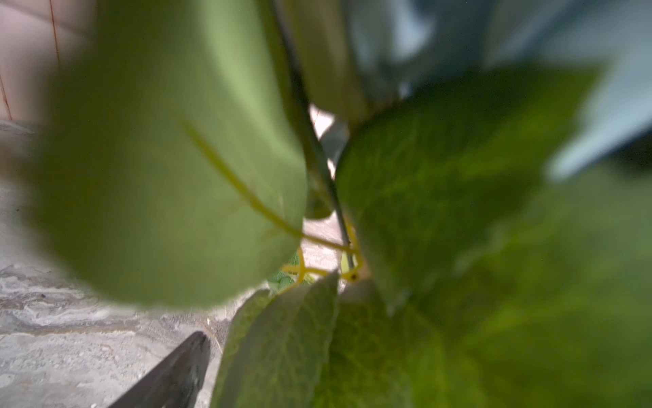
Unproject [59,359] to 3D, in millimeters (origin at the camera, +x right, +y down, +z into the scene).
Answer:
(-243, 130, 212)

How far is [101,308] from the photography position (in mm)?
253

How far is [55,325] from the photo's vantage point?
227 mm

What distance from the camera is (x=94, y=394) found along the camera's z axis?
8.15 inches

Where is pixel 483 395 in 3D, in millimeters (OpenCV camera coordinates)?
(33, 35, 46)

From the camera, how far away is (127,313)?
10.21 inches

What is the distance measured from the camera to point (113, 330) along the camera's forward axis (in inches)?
9.61

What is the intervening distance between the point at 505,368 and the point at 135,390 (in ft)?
0.305

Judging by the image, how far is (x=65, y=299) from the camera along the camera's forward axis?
24.4cm

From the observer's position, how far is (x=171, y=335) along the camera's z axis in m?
0.264

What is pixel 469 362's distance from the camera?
47 millimetres

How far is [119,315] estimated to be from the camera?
0.256 m

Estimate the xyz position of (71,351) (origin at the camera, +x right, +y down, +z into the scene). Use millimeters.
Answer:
(-240, 126, 219)
